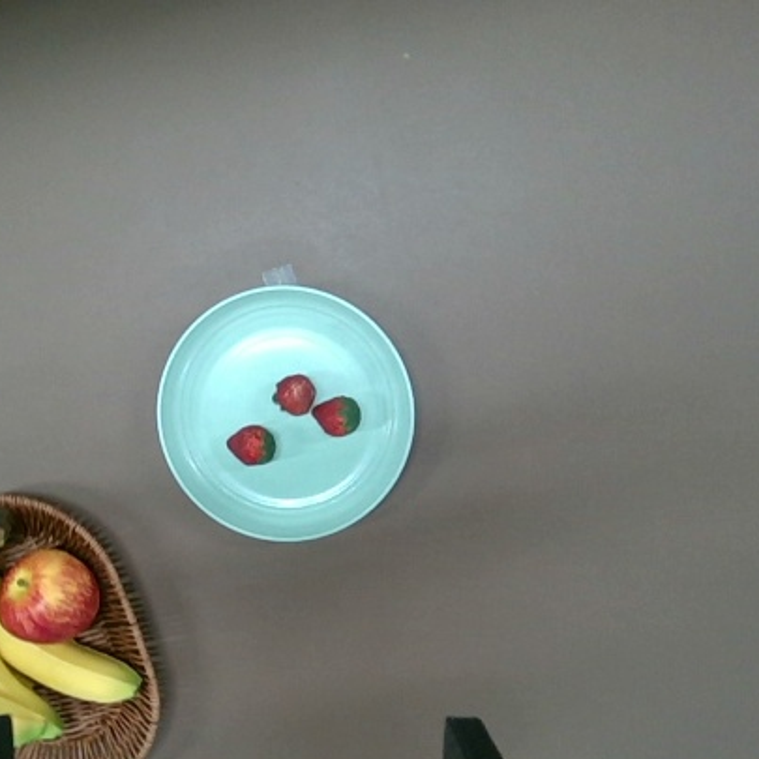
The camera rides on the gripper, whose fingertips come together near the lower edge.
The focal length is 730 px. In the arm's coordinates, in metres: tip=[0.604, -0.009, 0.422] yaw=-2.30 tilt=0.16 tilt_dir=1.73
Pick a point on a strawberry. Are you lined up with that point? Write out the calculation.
Strawberry: at (340, 413)
Where the gripper would land: (317, 426)
Offset right in the image ≈ 0.017 m
Offset up in the image ≈ 0.013 m
Image right, in the arm's axes = (cos(yaw), sin(yaw)) = (cos(-2.30), sin(-2.30)) = (-0.666, -0.746)
Image up, in the arm's axes = (-sin(yaw), cos(yaw)) = (0.746, -0.666)
Move = offset right * image right + offset up * image up = 0.017 * (-0.666, -0.746) + 0.013 * (0.746, -0.666) = (-0.002, -0.021) m
Goal = tip + move = (0.604, -0.009) + (-0.002, -0.021) = (0.602, -0.030) m
Length of the move = sqrt((-0.002)^2 + (-0.021)^2) = 0.021 m
Lined up (within 0.02 m)? 0.021 >= 0.02, so no
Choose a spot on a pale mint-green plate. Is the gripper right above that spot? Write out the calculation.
Pale mint-green plate: at (261, 336)
Where the gripper would land: (317, 426)
Offset right in the image ≈ -0.044 m
Offset up in the image ≈ 0.069 m
Image right, in the arm's axes = (cos(yaw), sin(yaw)) = (cos(-2.30), sin(-2.30)) = (-0.666, -0.746)
Image up, in the arm's axes = (-sin(yaw), cos(yaw)) = (0.746, -0.666)
Move = offset right * image right + offset up * image up = -0.044 * (-0.666, -0.746) + 0.069 * (0.746, -0.666) = (0.081, -0.013) m
Goal = tip + move = (0.604, -0.009) + (0.081, -0.013) = (0.685, -0.022) m
Length of the move = sqrt(0.081^2 + (-0.013)^2) = 0.082 m
Lined up (within 0.02 m)? 0.082 >= 0.02, so no
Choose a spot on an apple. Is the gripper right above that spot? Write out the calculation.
Apple: at (49, 598)
Where the gripper would land: (317, 426)
Offset right in the image ≈ -0.202 m
Offset up in the image ≈ -0.122 m
Image right, in the arm's axes = (cos(yaw), sin(yaw)) = (cos(-2.30), sin(-2.30)) = (-0.666, -0.746)
Image up, in the arm's axes = (-sin(yaw), cos(yaw)) = (0.746, -0.666)
Move = offset right * image right + offset up * image up = -0.202 * (-0.666, -0.746) + (-0.122) * (0.746, -0.666) = (0.044, 0.232) m
Goal = tip + move = (0.604, -0.009) + (0.044, 0.232) = (0.648, 0.223) m
Length of the move = sqrt(0.044^2 + 0.232^2) = 0.236 m
Lined up (within 0.02 m)? 0.236 >= 0.02, so no
